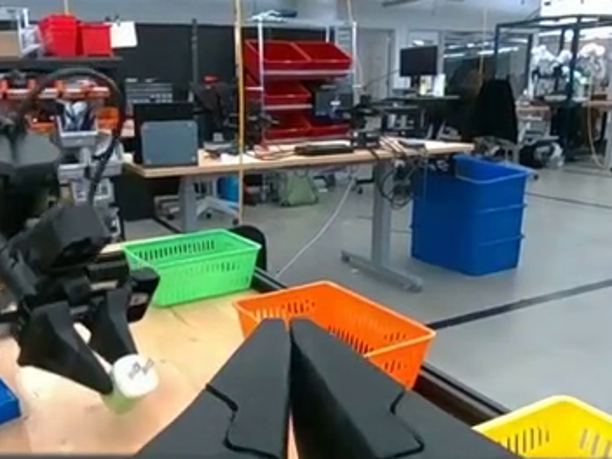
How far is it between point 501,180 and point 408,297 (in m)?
0.71

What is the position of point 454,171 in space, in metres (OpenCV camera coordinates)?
(0.705, -0.276, 2.900)

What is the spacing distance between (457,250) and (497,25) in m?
2.88

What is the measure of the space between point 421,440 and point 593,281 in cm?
324.7

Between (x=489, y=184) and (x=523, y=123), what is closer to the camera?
(x=489, y=184)

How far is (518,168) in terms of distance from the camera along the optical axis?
2974 mm

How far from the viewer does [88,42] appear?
2318 mm

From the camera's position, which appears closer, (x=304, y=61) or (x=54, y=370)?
(x=54, y=370)

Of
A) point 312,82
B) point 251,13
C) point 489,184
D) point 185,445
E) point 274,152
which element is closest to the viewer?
point 185,445

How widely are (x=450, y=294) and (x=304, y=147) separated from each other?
39.26 inches

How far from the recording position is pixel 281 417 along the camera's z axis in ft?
0.22

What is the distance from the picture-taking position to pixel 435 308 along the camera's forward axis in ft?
8.68

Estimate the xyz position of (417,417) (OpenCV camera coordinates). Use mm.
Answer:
(13, 22, 70)

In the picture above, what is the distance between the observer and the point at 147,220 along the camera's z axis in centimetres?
325.6

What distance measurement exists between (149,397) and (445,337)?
205.4 centimetres

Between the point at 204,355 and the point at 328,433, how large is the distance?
0.49 m

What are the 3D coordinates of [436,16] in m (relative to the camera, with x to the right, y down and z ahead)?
(1.061, -1.755, 4.963)

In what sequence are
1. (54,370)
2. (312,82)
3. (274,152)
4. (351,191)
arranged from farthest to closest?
(351,191) > (312,82) > (274,152) > (54,370)

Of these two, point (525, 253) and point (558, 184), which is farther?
point (558, 184)

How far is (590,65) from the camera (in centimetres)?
507.1

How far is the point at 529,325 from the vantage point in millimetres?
2505

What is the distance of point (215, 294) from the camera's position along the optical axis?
2.279 feet

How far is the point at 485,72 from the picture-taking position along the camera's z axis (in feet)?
16.30
